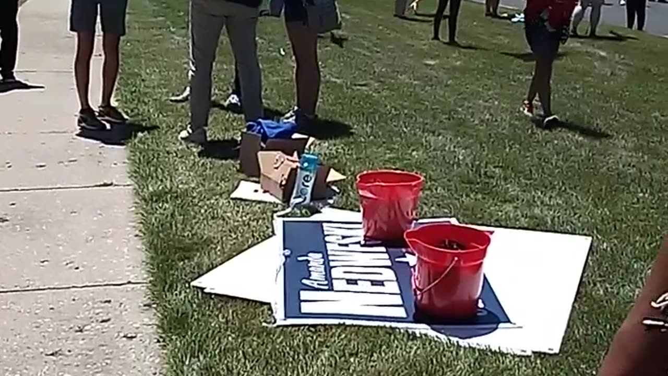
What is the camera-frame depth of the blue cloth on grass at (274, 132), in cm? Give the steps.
Opposite edges: (246, 126), (296, 131)
Real span across the line of sight ≈ 29.5 cm
Apparent span = √((296 − 246)² + (131 − 126)²) = 50 px
Focal length ≈ 1100 px
Distance = focal length × real span / apparent span = 1100 × 29.5 / 50 = 649.0 cm
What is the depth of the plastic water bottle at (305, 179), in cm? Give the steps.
Opposite edges: (308, 153), (295, 206)
Real span across the line of sight ≈ 28.2 cm
Apparent span = √((308 − 295)² + (206 − 153)²) = 55 px
Distance = focal length × real span / apparent span = 1100 × 28.2 / 55 = 564.0 cm
